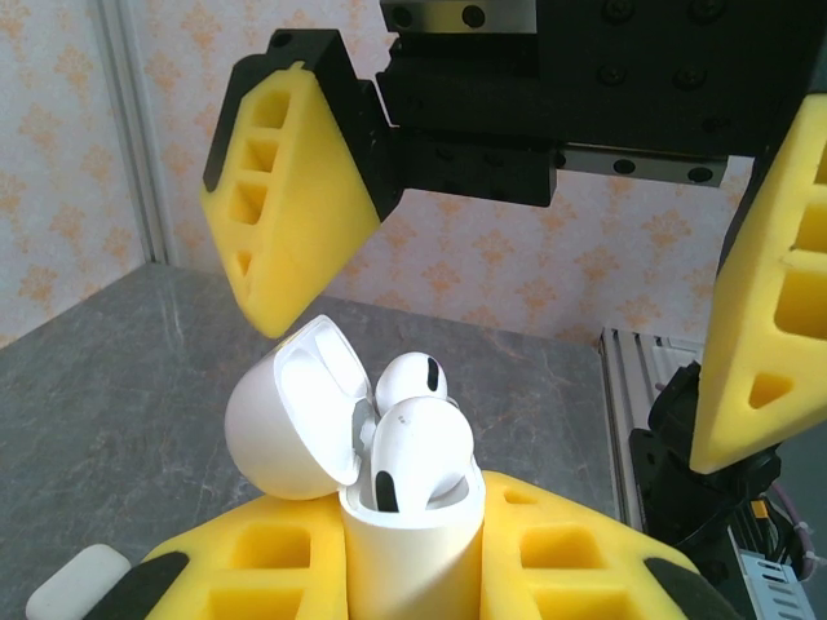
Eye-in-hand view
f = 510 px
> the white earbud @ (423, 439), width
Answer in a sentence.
The white earbud @ (423, 439) is roughly 1.5 cm across.
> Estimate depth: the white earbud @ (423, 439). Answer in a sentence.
In this image, the depth of the white earbud @ (423, 439) is roughly 7.2 cm.
